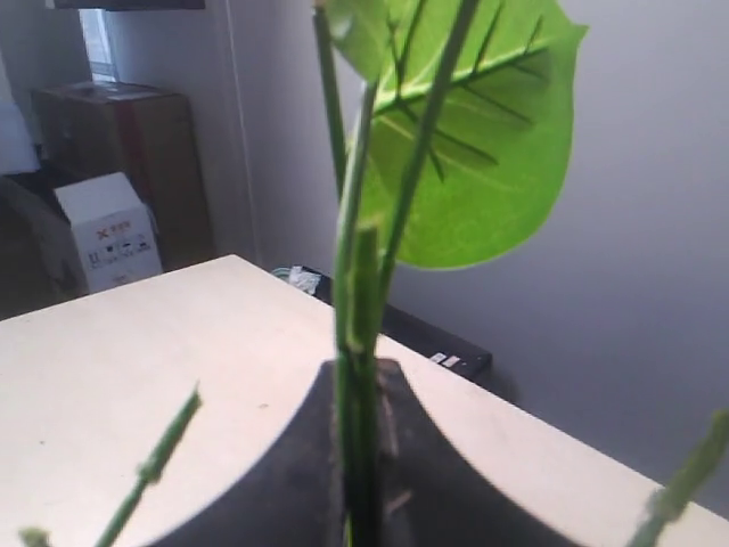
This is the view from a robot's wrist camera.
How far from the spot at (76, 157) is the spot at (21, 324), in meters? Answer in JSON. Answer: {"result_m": 1.572}
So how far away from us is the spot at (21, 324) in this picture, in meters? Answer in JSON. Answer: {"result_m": 0.807}
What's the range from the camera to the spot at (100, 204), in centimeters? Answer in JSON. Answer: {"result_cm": 169.0}
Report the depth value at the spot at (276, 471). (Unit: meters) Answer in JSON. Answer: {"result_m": 0.076}
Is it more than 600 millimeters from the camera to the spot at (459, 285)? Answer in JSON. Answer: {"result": true}
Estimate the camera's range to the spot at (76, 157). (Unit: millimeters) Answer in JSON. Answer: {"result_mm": 2178}
